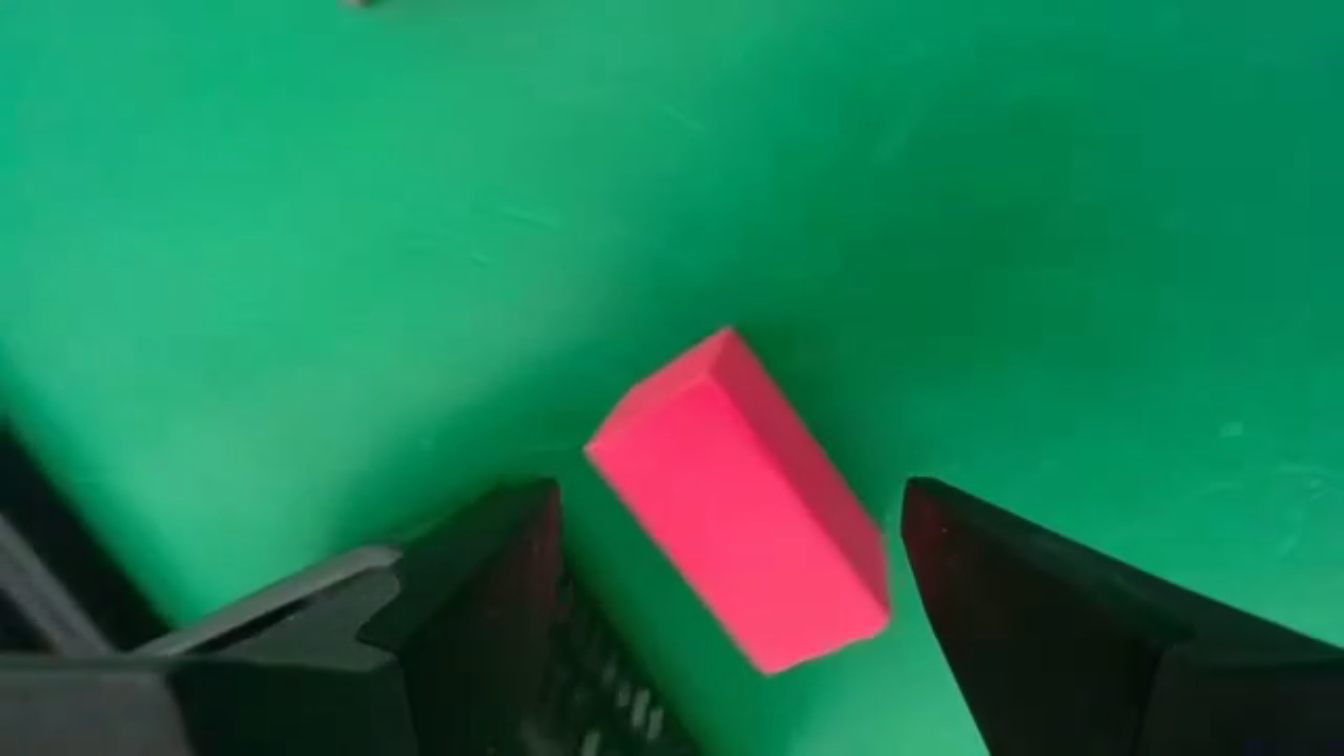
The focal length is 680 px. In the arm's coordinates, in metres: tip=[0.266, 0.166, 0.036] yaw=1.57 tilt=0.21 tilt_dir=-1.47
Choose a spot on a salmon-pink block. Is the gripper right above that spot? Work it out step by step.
Salmon-pink block: pixel (706, 454)
Spot straight below the gripper: (749, 464)
Error right in the picture ~ -0.008 m
Error up in the picture ~ 0.001 m
Picture right, in the arm's axes = (cos(yaw), sin(yaw)) = (cos(1.57), sin(1.57)) = (0.001, 1.000)
Picture up, in the arm's axes = (-sin(yaw), cos(yaw)) = (-1.000, 0.001)
Move = error right * picture right + error up * picture up = -0.008 * (0.001, 1.000) + 0.001 * (-1.000, 0.001) = (-0.001, -0.008) m
Target = tip + move = (0.266, 0.166) + (-0.001, -0.008) = (0.265, 0.158) m
Length of the move = sqrt((-0.001)**2 + (-0.008)**2) = 0.008 m
Lined up (within 0.02 m)? 0.008 < 0.02, so yes
